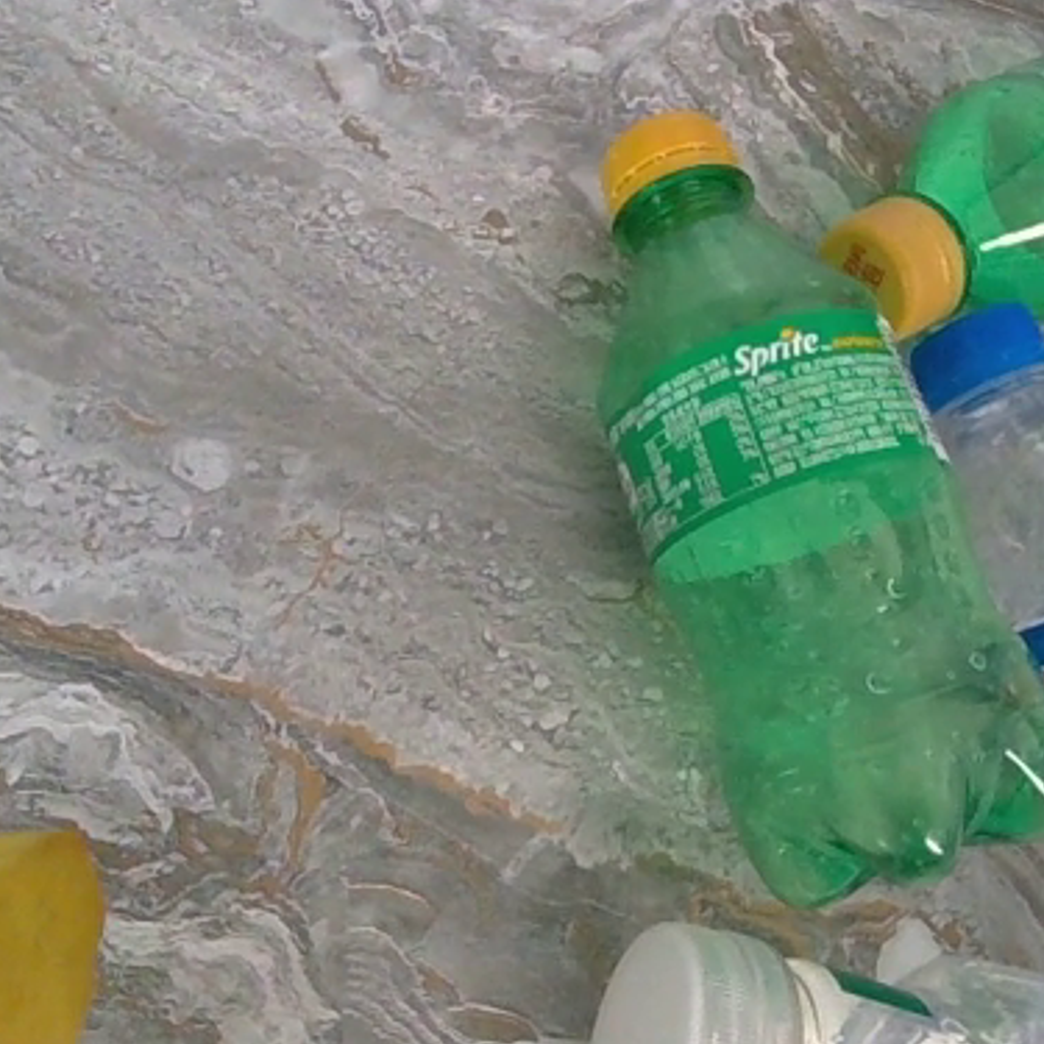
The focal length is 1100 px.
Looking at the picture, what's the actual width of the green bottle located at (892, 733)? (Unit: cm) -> approximately 5.6 cm
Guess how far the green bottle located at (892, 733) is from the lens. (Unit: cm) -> approximately 17.6 cm
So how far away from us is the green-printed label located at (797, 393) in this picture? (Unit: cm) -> approximately 19.3 cm
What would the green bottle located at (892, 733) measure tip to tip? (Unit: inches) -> approximately 6.2 in
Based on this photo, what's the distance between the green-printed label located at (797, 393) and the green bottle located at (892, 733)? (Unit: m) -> approximately 0.060 m
